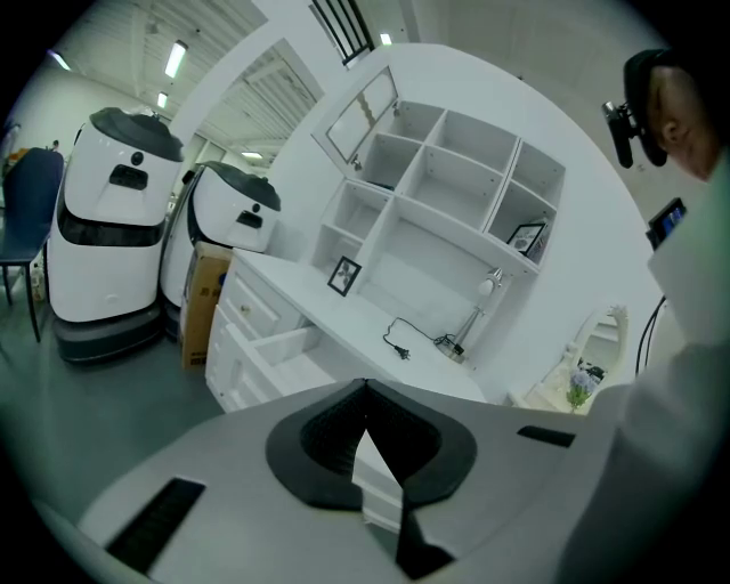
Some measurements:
the spot at pixel 427,374/the spot at pixel 293,213 farther from lens	The spot at pixel 293,213
less depth (the spot at pixel 459,311 vs the spot at pixel 257,154)	The spot at pixel 459,311
sensor-to-spot at pixel 491,386 distance	0.734 meters
depth at the spot at pixel 461,197	0.782 meters
depth of the spot at pixel 310,167	1.132 meters
